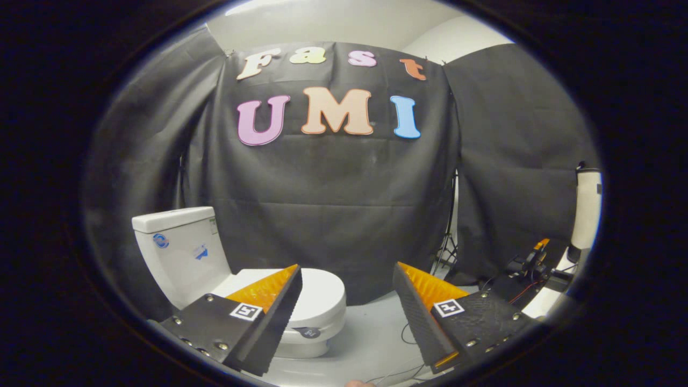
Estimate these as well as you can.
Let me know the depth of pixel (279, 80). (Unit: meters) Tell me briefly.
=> Depth: 0.724 m.
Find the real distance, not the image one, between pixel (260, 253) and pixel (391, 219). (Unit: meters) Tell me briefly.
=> Straight line: 0.715 m.
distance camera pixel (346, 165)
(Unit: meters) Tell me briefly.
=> Estimated at 0.834 m.
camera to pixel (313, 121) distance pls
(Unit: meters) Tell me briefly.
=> Roughly 0.783 m from the viewpoint.
